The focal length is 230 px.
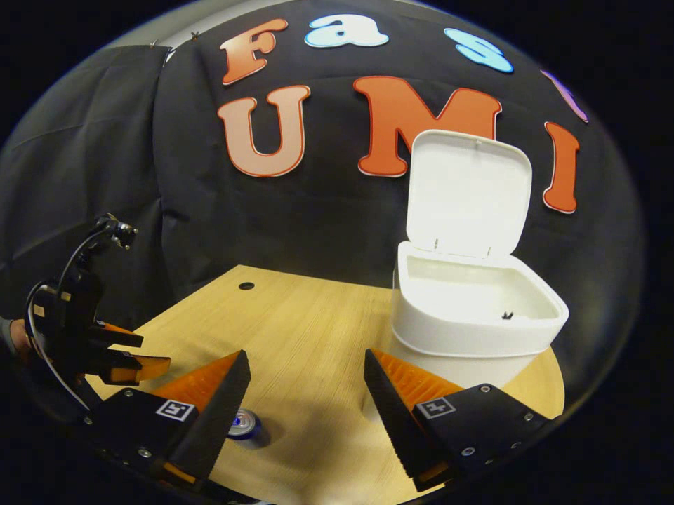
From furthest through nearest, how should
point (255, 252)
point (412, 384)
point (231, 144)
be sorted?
point (255, 252)
point (231, 144)
point (412, 384)

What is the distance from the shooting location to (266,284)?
25.27 inches

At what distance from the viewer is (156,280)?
620 millimetres

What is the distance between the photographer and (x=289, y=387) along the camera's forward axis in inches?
12.00

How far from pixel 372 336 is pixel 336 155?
47.9 centimetres

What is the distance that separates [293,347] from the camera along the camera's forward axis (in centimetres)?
40.2

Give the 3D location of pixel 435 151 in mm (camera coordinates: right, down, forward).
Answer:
(136, -150, 249)

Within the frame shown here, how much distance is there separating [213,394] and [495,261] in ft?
1.217

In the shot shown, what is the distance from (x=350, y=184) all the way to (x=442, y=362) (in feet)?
1.561

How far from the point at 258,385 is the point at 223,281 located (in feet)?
1.425

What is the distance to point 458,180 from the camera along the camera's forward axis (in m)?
0.261

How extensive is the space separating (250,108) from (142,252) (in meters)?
0.638

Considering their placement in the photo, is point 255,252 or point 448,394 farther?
point 255,252

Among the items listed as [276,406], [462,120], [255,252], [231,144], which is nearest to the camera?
[276,406]

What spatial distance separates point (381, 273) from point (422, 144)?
44.8 cm

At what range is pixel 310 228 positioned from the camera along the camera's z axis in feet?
2.045

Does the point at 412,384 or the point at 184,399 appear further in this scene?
the point at 412,384

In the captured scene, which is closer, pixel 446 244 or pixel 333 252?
pixel 446 244

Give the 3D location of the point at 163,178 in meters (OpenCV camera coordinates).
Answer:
(-0.594, -0.308, 0.572)

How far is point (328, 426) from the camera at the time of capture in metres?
0.234

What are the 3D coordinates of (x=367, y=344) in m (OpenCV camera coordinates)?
(0.069, 0.212, 0.426)

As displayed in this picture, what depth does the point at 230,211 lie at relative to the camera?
26.45 inches

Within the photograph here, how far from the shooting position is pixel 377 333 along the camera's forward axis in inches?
18.14
